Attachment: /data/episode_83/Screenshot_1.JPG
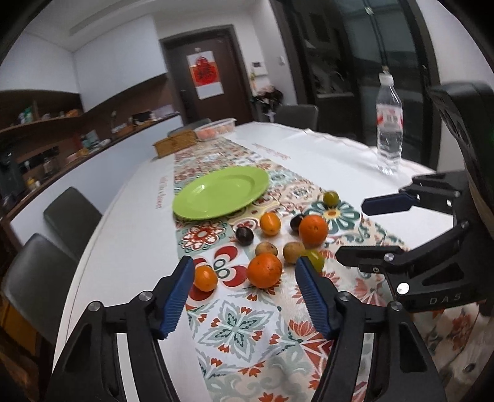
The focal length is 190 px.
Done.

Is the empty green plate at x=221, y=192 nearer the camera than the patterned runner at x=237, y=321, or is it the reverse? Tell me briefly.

Going with the patterned runner.

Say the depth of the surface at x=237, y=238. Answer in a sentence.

It's roughly 29.2 centimetres from the lens.

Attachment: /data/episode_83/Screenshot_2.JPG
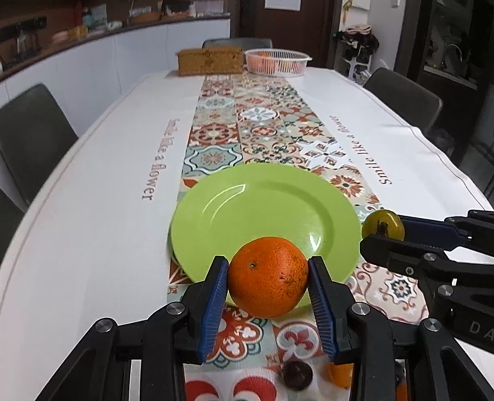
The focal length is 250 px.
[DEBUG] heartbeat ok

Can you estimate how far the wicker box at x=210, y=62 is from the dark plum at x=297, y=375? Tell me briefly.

Roughly 95.6 centimetres.

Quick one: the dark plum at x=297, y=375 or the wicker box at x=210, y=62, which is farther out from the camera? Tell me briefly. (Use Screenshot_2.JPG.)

the wicker box

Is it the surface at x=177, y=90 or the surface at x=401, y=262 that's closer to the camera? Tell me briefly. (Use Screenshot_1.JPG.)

The surface at x=401, y=262, I think.

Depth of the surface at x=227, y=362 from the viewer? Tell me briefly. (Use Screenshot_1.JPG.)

About 14.1 centimetres from the camera.

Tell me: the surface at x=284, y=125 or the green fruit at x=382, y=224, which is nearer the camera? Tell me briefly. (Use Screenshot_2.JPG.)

The green fruit at x=382, y=224, it seems.

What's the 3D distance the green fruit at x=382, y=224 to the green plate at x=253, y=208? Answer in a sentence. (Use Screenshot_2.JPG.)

It's about 19.0 centimetres.

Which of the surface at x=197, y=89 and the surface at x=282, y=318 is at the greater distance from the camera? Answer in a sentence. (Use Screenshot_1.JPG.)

The surface at x=197, y=89, it's more distant.

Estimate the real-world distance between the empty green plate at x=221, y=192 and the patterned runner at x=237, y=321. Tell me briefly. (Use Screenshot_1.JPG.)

Estimated: 30.0 centimetres.

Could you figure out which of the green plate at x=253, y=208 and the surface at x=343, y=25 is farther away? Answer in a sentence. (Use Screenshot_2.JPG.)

I think the surface at x=343, y=25.

